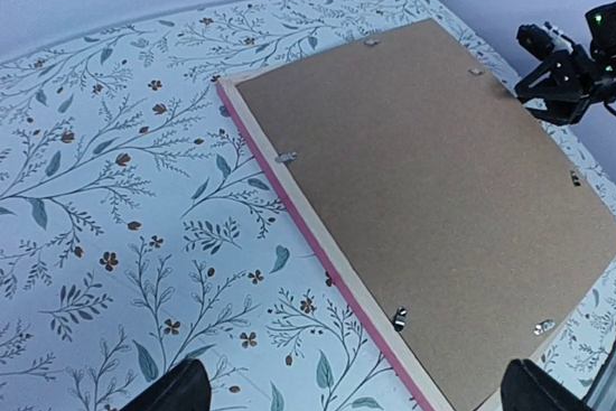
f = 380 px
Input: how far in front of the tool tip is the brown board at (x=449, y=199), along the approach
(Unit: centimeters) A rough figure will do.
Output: ~27 centimeters
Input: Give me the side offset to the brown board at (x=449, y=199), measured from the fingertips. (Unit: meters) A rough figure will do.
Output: right: 0.09 meters
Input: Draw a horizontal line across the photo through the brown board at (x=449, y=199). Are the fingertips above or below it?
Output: below
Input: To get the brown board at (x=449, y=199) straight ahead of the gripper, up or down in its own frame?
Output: down
